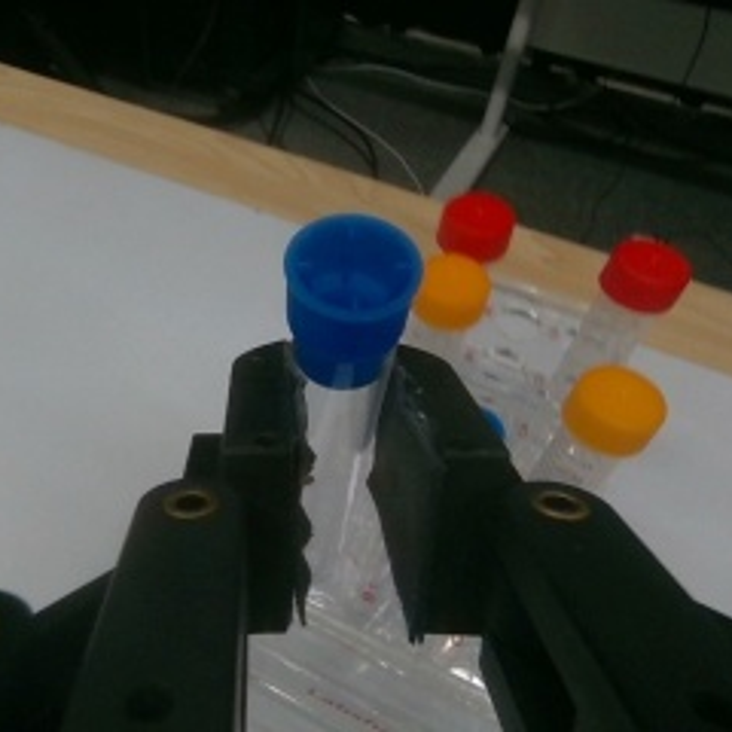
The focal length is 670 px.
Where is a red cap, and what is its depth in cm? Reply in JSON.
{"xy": [474, 227], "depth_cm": 18.8}
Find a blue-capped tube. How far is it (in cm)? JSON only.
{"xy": [355, 266], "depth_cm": 7.2}
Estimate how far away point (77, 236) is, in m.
0.38
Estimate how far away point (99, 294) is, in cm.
34.6
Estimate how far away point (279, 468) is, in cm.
7.5
